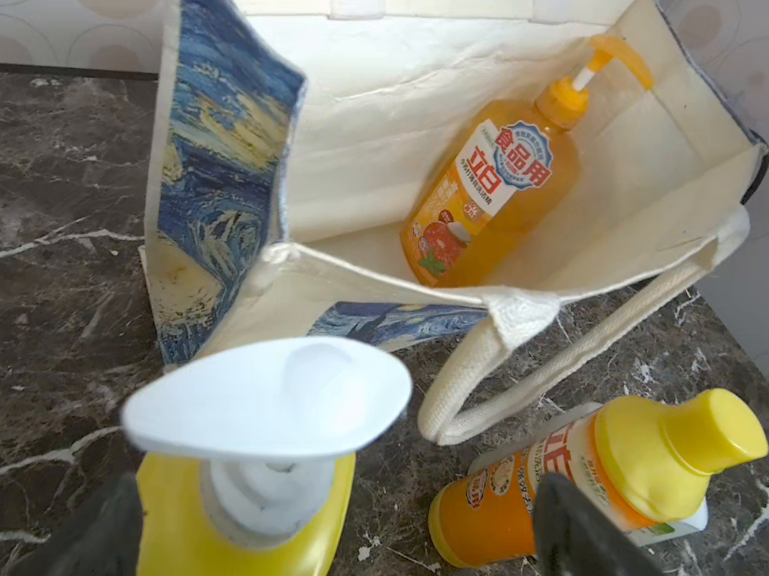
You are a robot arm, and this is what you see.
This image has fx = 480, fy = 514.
With only the camera's flash lighting them and equally reflective surfaces, which should I tell someone will look brighter, the yellow dish soap bottle located at (253,426) or the yellow cap located at (663,447)?
=> the yellow dish soap bottle
With only the camera's flash as light, would the yellow cap located at (663,447) receive less flash light than the big yellow bottle located at (510,165)?
=> no
If the image is turned a quarter turn clockwise, does the yellow cap located at (663,447) end up higher or lower than the yellow dish soap bottle located at (253,426)?
=> lower
If you cut the photo vertically between the yellow dish soap bottle located at (253,426) and the yellow cap located at (663,447), would the yellow cap located at (663,447) be on the left-hand piece?
=> no
Fill the blank with right or left so the sentence is correct for the camera view: 'The gripper is not to the ___ of the big yellow bottle located at (510,165).'
=> right
